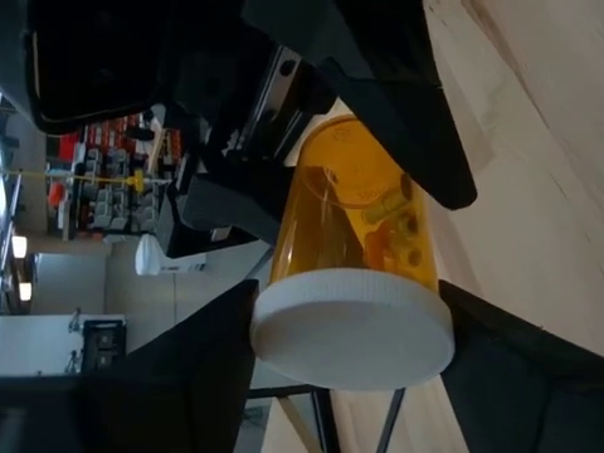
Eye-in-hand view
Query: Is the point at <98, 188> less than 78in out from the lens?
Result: no
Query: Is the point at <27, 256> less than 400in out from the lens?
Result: yes
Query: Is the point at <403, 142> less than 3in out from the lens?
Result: no
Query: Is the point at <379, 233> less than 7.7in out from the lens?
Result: yes
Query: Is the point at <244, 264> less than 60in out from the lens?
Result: no
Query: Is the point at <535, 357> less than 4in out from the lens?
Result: yes
